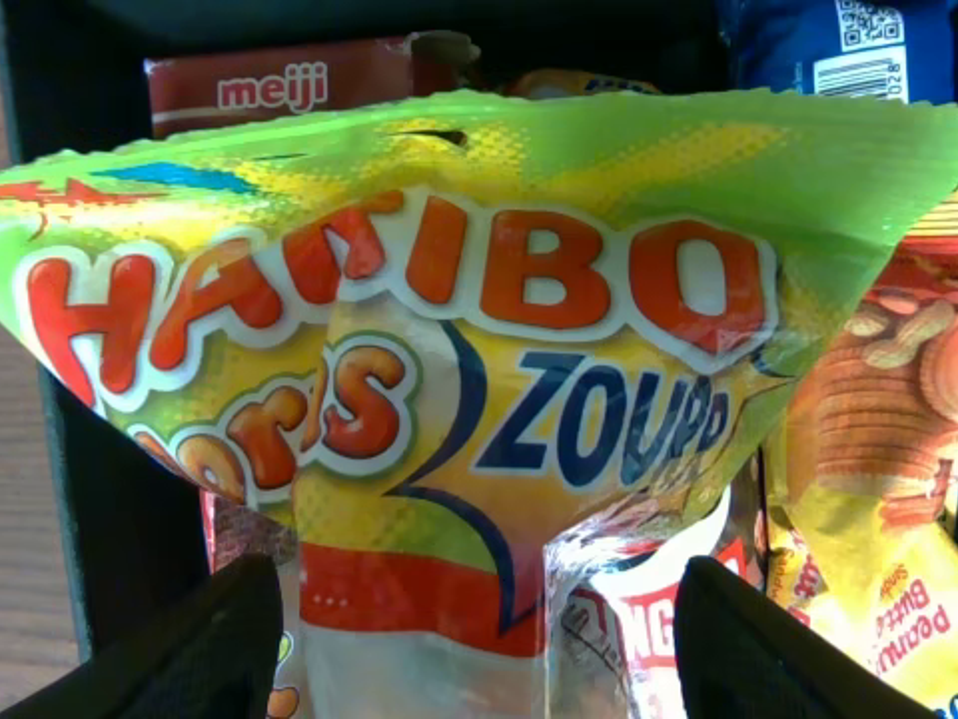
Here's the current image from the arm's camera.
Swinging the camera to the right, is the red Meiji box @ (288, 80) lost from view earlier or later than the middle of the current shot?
Earlier.

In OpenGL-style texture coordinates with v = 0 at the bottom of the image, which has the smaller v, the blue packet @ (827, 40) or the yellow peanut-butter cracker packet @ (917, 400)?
The yellow peanut-butter cracker packet.

